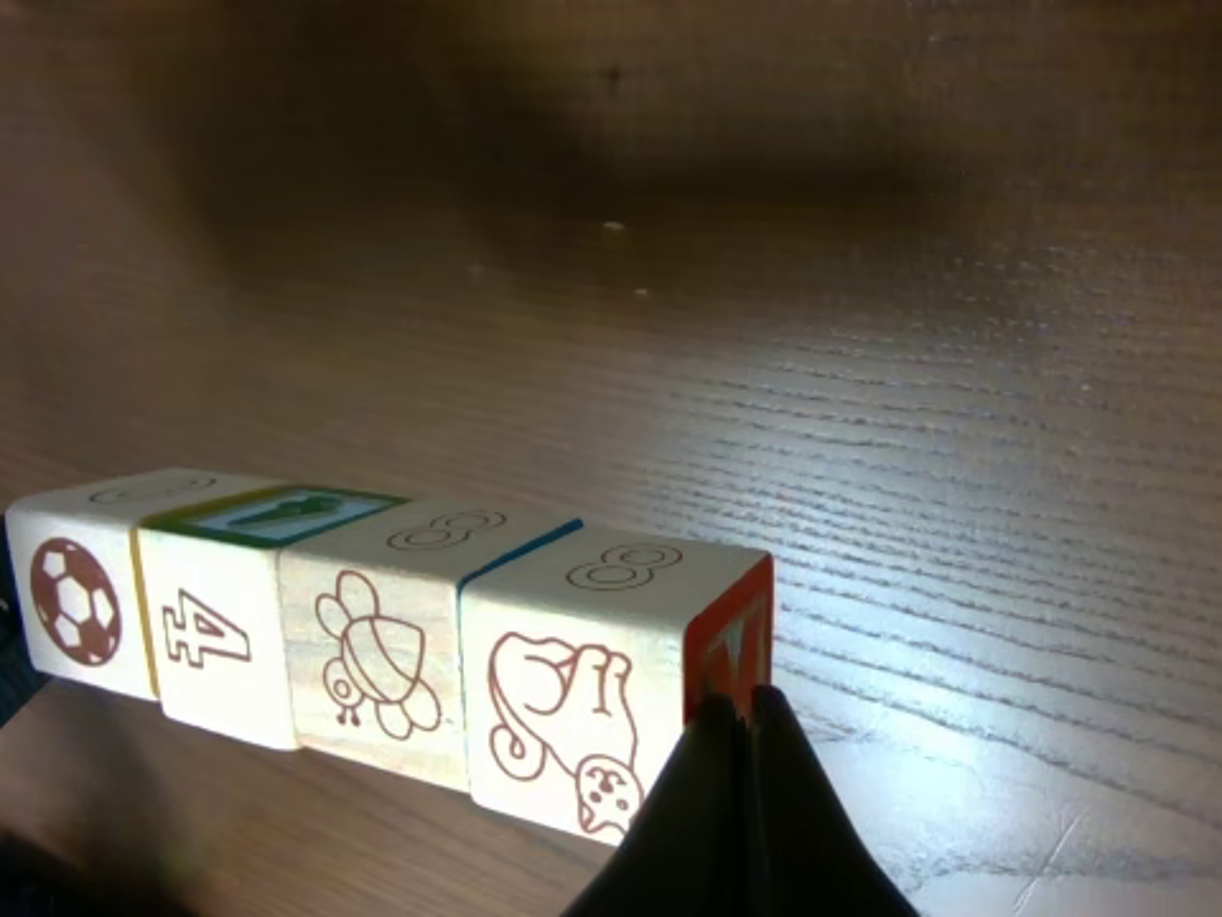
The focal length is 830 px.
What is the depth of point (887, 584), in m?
0.202
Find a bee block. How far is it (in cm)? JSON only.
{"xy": [375, 576], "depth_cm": 10.5}
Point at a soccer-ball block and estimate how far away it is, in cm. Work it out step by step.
Location: (75, 597)
Opposite edges: (44, 545), (108, 658)
Span in the image = sqrt((108 - 44)^2 + (658 - 545)^2) = 130 px
Actual span: about 2.0 cm
Depth = focal length * actual span / span in the image = 830 * 2.0 / 130 = 12.8 cm
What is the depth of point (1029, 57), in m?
0.162
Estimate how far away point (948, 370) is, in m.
0.183
